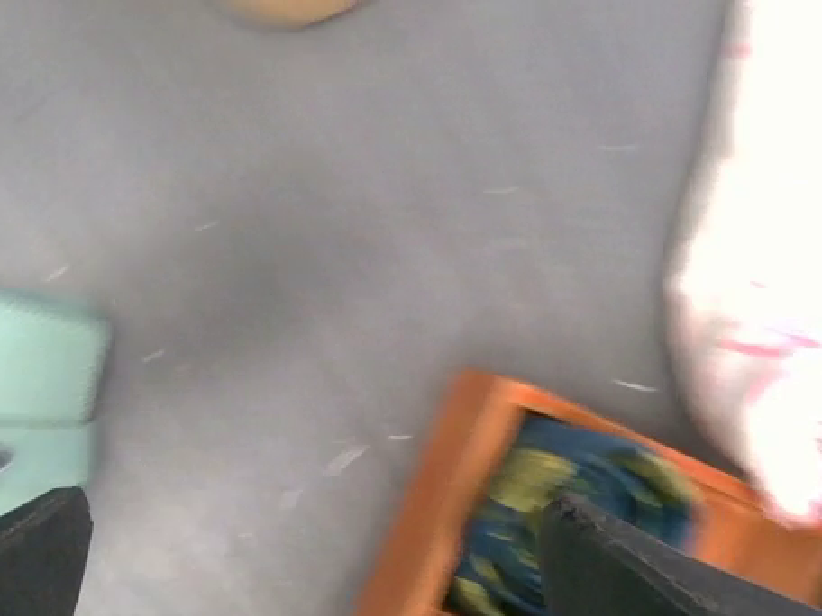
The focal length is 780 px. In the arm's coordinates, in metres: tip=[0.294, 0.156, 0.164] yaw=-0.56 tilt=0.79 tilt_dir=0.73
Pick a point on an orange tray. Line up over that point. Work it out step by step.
Orange tray: at (790, 561)
Where the gripper would land: (204, 413)
Gap right in the picture ≈ 0.248 m
Gap up in the picture ≈ -0.070 m
Picture right, in the arm's axes = (cos(yaw), sin(yaw)) = (cos(-0.56), sin(-0.56)) = (0.847, -0.531)
Picture up, in the arm's axes = (-sin(yaw), cos(yaw)) = (0.531, 0.847)
Move = gap right × picture right + gap up × picture up = 0.248 × (0.847, -0.531) + (-0.070) × (0.531, 0.847) = (0.173, -0.191) m
New position = tip + move = (0.294, 0.156) + (0.173, -0.191) = (0.467, -0.035) m
Distance to move = √(0.173² + (-0.191)²) = 0.258 m
Lined up to begin with (within 0.02 m)? 0.258 ≥ 0.02, so no
